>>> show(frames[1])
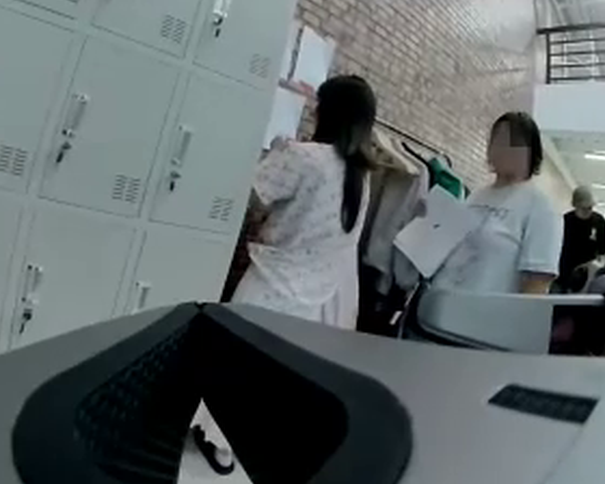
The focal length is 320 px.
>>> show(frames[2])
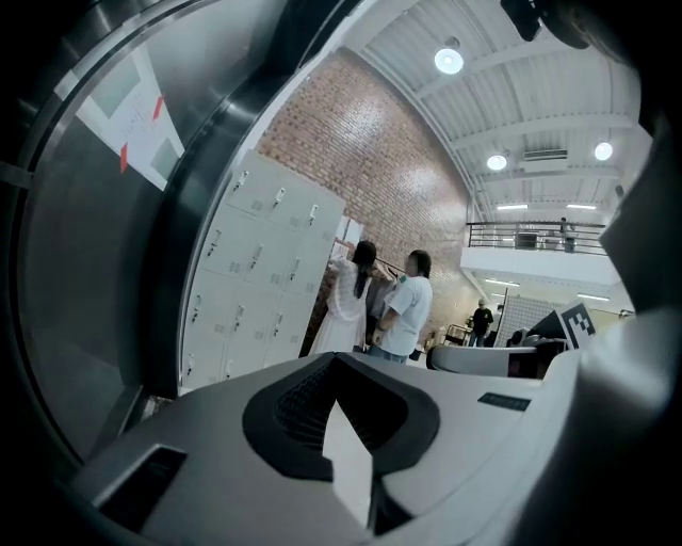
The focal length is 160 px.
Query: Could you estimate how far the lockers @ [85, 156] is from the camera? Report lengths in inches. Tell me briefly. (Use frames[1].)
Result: The z-distance from the camera to the lockers @ [85, 156] is 25.1in.
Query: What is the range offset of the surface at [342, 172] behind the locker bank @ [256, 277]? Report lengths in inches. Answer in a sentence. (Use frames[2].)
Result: The front-to-back separation from the locker bank @ [256, 277] back to the surface at [342, 172] is 30.3in.
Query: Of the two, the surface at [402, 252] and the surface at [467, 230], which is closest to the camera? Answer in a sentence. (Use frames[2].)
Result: Of the surface at [402, 252] and the surface at [467, 230], nearest the camera position is the surface at [402, 252].
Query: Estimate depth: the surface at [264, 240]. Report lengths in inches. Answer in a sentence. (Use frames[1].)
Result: The picture puts the surface at [264, 240] at a depth of 43.2in.
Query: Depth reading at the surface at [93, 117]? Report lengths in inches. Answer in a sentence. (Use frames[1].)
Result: Looking through the camera, the surface at [93, 117] is about 24.3in away.
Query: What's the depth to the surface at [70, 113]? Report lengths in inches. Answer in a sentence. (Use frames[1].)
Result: In camera coordinates, the surface at [70, 113] has a depth of 22.8in.
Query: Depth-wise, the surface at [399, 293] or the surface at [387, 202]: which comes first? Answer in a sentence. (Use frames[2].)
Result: Comparing the surface at [399, 293] and the surface at [387, 202], the smaller distance from the camera belongs to the surface at [399, 293].
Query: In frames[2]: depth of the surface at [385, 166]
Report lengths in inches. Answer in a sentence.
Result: The camera's distance to the surface at [385, 166] comes out to 86.9in.
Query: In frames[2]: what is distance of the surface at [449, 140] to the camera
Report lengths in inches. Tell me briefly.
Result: The surface at [449, 140] appears at a camera distance of 134.0in.
